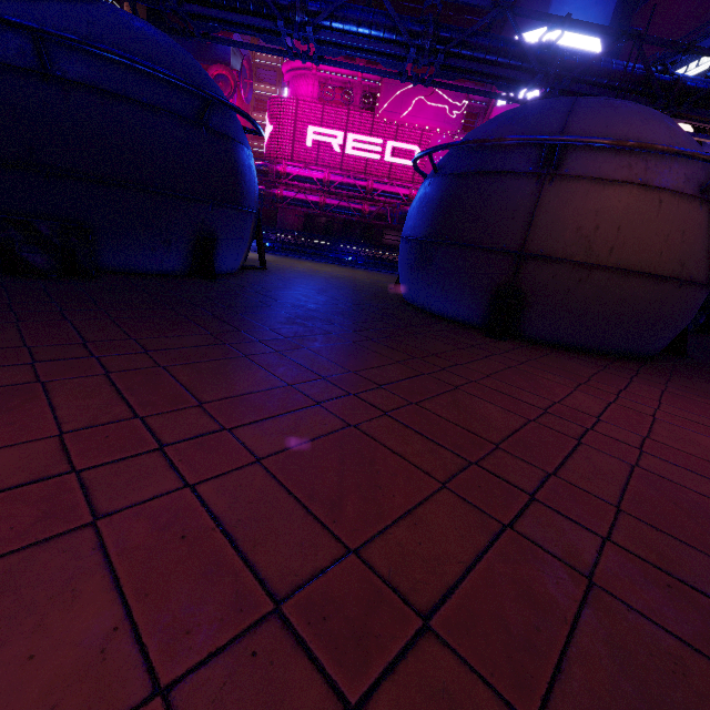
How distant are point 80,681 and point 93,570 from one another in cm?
42

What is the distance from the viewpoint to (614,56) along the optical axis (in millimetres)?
38250

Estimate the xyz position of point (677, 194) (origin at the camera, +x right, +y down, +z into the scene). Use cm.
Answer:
(591, -294, 651)

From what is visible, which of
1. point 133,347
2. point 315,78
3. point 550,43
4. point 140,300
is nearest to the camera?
point 133,347

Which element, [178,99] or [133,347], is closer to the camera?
[133,347]

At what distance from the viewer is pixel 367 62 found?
131 feet

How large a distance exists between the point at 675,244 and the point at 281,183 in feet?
141

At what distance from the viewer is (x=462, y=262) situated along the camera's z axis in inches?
307

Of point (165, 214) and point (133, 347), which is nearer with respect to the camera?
point (133, 347)

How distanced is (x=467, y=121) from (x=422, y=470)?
164ft

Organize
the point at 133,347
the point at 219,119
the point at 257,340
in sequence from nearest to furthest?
the point at 133,347 → the point at 257,340 → the point at 219,119

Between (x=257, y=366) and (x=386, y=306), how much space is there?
5460 mm

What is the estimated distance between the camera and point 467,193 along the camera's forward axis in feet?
25.2

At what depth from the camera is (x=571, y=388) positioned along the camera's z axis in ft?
16.1

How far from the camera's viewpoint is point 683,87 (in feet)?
45.9

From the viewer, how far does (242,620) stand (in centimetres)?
139

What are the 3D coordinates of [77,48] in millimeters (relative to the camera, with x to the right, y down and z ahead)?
(-4877, -5384, 6230)

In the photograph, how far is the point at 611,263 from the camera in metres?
6.60

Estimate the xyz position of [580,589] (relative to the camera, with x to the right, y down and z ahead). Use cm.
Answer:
(113, 118, 178)

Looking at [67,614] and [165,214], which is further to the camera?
[165,214]

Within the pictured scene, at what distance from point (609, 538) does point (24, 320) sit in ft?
19.0

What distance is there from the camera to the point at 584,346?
747 centimetres

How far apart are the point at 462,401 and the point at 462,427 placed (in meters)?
0.65
